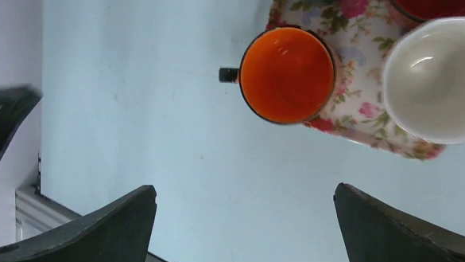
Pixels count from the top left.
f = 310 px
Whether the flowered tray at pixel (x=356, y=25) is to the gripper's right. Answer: yes
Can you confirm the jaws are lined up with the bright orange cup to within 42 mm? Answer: no
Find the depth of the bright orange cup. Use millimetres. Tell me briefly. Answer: Looks like 346 mm.
